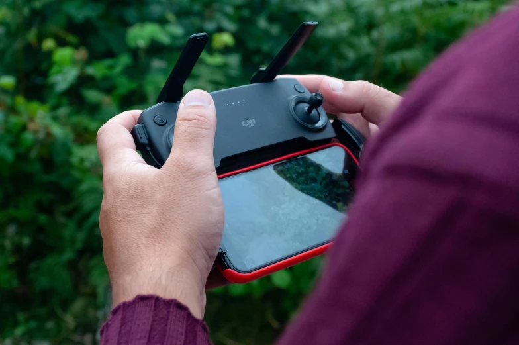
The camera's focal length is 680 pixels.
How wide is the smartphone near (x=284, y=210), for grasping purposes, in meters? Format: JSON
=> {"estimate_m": 0.067}
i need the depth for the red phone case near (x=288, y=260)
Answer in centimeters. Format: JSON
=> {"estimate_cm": 39.5}
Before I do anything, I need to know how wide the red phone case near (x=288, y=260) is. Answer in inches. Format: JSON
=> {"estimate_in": 3.2}
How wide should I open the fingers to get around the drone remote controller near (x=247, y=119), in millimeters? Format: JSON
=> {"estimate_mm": 141}
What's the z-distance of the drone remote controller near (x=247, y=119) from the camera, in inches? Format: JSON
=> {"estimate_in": 16.9}
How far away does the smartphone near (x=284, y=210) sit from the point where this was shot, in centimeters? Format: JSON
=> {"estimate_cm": 41.3}
